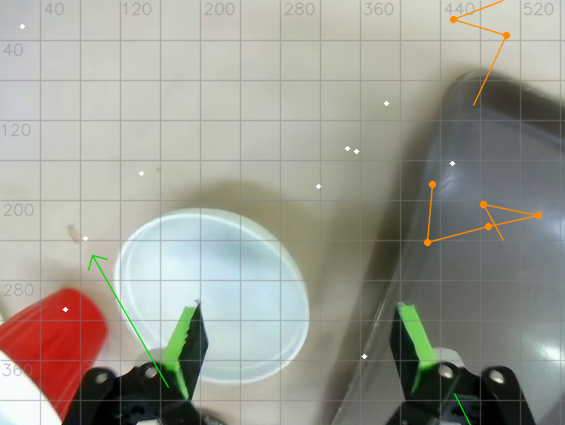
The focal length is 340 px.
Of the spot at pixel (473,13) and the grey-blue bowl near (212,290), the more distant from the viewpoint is the grey-blue bowl near (212,290).
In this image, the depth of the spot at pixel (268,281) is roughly 8.9 inches.
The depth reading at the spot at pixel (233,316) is 9.5 inches.
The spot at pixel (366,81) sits 7.1 inches from the camera.
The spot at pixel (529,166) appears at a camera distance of 6.9 inches.
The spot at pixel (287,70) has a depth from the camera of 7.2 inches.
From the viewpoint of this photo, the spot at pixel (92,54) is 7.6 inches away.
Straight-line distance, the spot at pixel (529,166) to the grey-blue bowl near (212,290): 9.0 inches.
